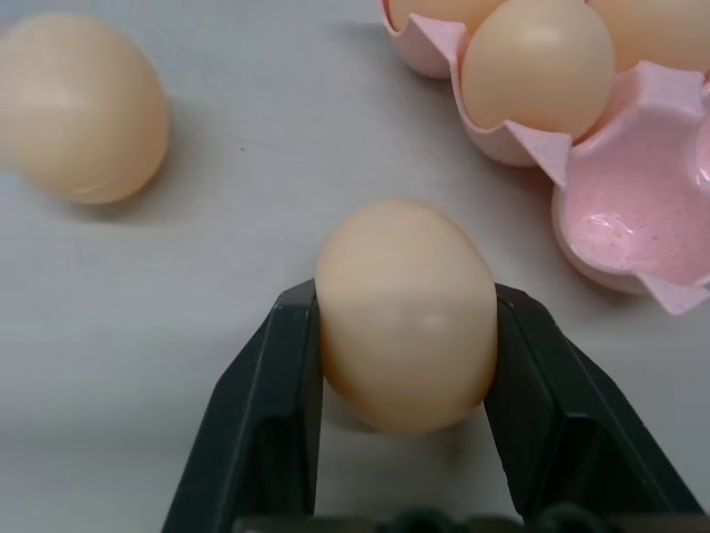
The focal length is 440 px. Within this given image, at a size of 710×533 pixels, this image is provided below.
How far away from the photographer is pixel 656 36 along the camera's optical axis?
112 millimetres

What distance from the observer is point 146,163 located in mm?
106

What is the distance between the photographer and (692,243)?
0.107m

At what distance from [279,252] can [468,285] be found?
0.050 m

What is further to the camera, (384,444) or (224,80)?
(224,80)

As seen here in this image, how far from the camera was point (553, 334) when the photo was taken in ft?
0.238

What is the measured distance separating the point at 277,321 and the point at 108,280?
5.4 cm

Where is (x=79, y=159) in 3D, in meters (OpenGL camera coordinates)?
(-0.060, 0.024, -0.094)

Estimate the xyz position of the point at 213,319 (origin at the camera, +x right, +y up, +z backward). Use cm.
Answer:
(-3.2, -1.1, -9.7)

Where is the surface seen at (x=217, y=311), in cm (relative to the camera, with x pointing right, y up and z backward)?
(-3.1, -0.9, -9.9)

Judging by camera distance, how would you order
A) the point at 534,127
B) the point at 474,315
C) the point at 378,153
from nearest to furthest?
the point at 474,315 → the point at 534,127 → the point at 378,153

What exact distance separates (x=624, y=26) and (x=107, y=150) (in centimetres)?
13.3

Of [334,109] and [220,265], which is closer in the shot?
[220,265]

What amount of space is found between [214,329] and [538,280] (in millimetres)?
82

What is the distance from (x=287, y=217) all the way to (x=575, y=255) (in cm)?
7.2

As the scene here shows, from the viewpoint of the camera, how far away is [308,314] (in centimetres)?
7.8

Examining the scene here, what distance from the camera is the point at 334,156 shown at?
0.128 meters

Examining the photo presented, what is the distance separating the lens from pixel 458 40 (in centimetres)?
11.5

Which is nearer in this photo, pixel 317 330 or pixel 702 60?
pixel 317 330

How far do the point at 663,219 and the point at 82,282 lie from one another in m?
0.148

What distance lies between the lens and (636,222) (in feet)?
0.384

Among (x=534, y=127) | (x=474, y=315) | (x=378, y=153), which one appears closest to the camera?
(x=474, y=315)

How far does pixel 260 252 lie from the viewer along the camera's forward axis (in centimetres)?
10.9
